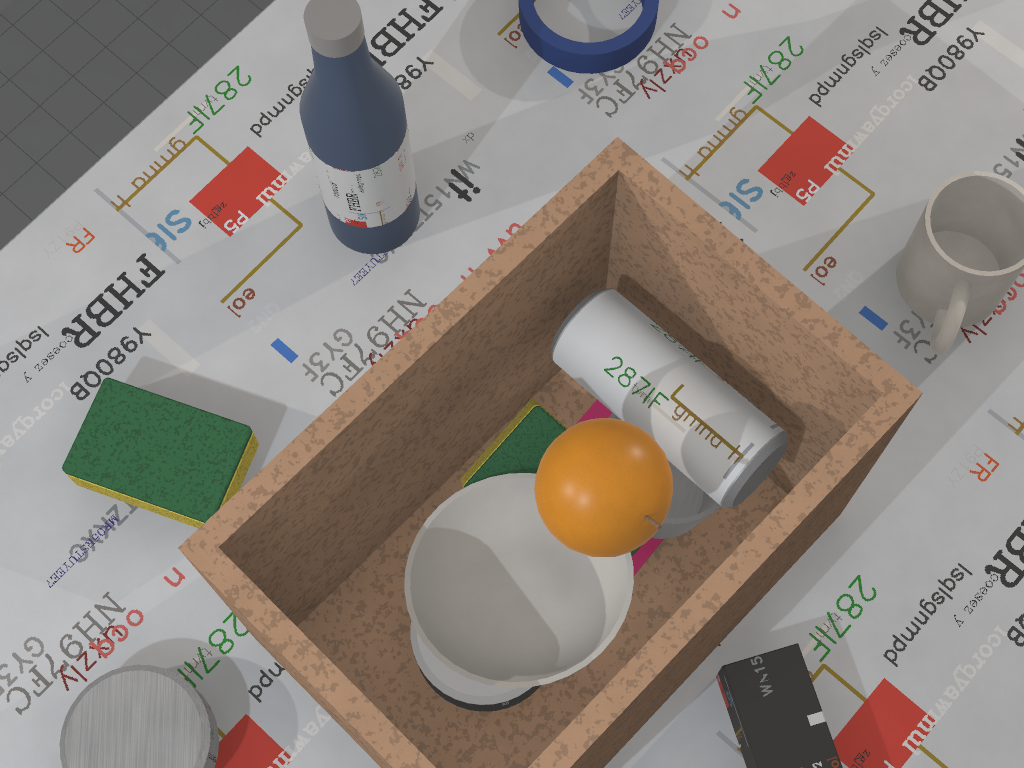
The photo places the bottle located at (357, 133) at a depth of 89.7 cm.
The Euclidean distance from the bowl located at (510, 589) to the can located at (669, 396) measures 13.3 cm.
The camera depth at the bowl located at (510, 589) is 82.9 cm.
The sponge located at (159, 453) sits 95.9 cm from the camera.
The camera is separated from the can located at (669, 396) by 85.3 cm.
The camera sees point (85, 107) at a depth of 196.8 cm.
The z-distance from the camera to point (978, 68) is 107.8 cm.
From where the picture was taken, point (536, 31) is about 106.4 cm away.
